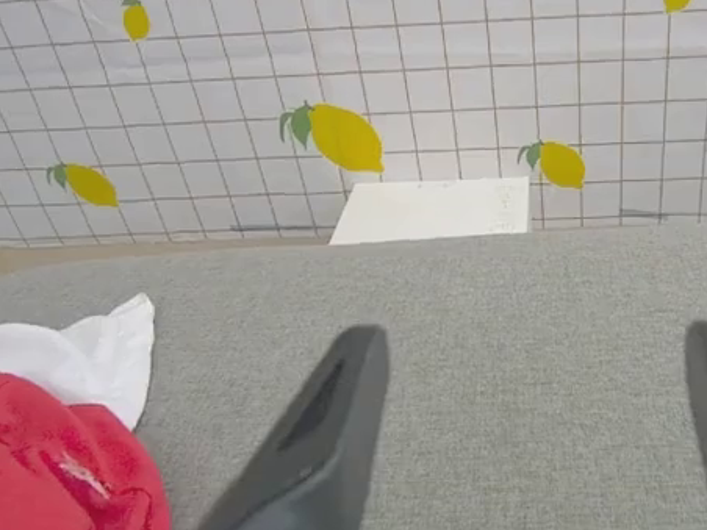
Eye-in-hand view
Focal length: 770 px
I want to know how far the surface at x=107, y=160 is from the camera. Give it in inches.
40.5 inches
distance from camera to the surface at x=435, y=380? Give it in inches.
12.5 inches
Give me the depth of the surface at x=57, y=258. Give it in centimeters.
112.9 centimeters
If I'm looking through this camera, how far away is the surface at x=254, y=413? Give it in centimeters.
32.3 centimeters
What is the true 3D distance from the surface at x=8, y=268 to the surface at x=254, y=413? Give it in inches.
36.6 inches
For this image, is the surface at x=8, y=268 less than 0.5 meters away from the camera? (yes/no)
no
